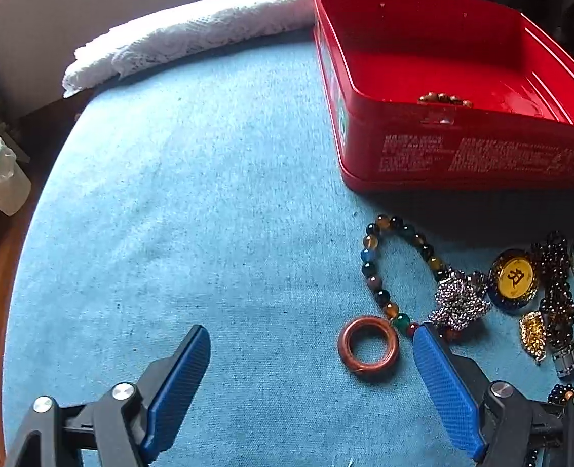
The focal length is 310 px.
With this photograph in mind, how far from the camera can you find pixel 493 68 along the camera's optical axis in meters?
0.26

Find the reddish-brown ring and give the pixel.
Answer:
(368, 346)

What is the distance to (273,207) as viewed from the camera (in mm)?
185

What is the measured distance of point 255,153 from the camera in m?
0.21

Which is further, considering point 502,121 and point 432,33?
point 432,33

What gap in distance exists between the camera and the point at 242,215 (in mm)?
184

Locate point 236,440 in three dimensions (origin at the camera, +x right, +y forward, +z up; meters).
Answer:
(-0.026, 0.123, -0.098)

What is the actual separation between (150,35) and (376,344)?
0.36 m

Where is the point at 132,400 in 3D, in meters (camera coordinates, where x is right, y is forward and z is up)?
(-0.041, 0.066, -0.043)

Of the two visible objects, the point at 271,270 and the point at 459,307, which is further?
the point at 271,270

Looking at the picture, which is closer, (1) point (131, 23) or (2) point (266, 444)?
(2) point (266, 444)

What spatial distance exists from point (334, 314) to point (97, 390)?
0.14 m

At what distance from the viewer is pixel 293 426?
12.5 centimetres

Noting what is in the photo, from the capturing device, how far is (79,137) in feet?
0.82

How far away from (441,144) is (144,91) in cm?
27.7

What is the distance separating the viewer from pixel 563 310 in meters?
0.12

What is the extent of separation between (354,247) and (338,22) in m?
0.26

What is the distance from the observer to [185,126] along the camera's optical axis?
0.23 metres
